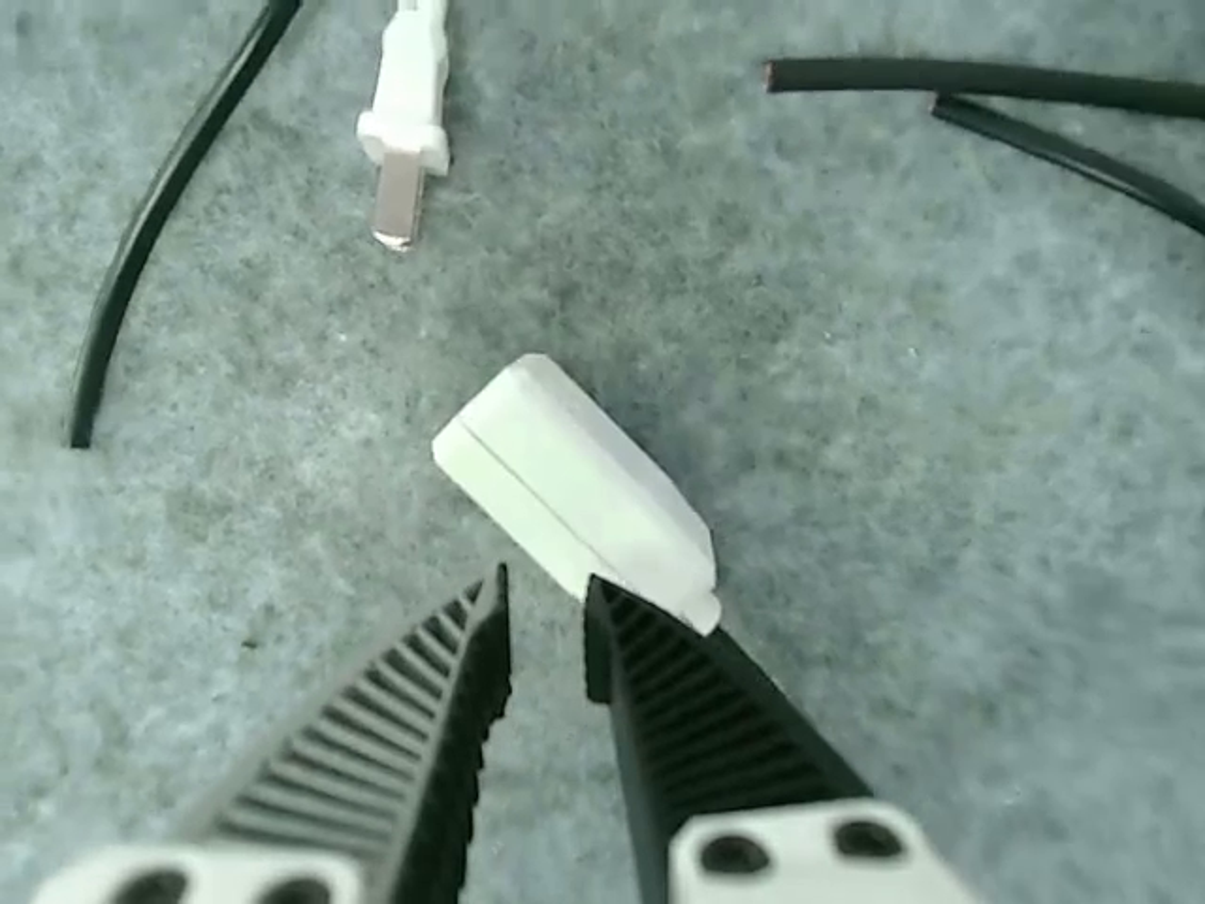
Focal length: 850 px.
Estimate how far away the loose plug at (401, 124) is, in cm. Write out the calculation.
Actual span ≈ 1.2 cm
Endpoints: (356, 125), (443, 124)
Apparent span = √((443 − 356)² + (125 − 124)²) = 87 px
Depth = focal length × actual span / apparent span = 850 × 1.2 / 87 = 11.7 cm
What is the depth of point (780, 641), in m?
0.14
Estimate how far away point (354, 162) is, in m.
0.14
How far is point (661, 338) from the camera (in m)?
0.14
